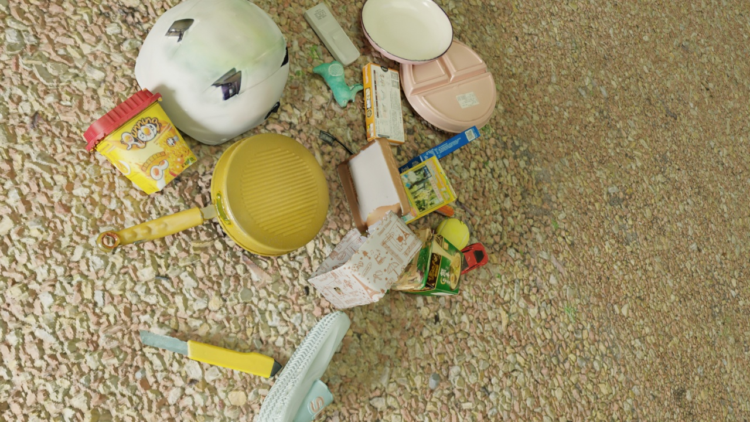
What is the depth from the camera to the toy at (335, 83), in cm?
101.2
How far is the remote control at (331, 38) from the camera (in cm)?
102.8
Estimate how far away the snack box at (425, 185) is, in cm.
97.3
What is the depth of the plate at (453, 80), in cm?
111.9
